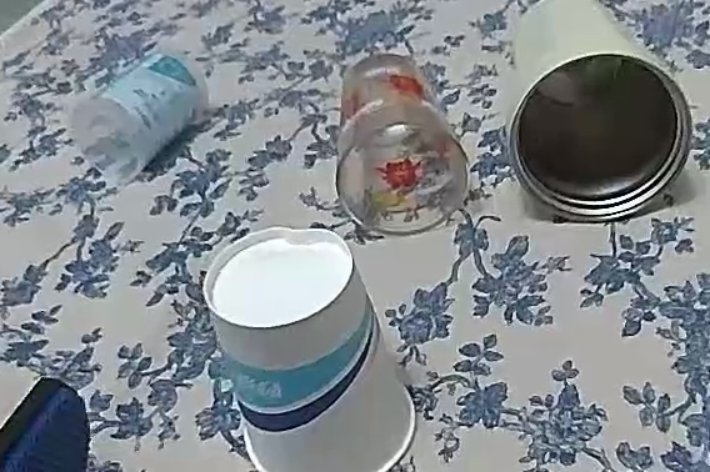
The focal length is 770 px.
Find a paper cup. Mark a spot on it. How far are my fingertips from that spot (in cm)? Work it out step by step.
Where the fingertips would meet: at (406, 386), depth ≈ 12.9 cm
Paper cup: at (316, 378), depth ≈ 24.8 cm
Ahead = object depth - fingertip depth = 24.8 - 12.9 = 11.9 cm
Right of the fingertips ≈ -2.9 cm
Down from the fingertips ≈ 3.1 cm
Straight-line distance = √(ahead² + right² + down²) = √(11.9² + (-2.9)² + 3.1²) = 12.6 cm
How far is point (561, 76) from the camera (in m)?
0.388
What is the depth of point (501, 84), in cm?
51.4
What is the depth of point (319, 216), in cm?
42.2
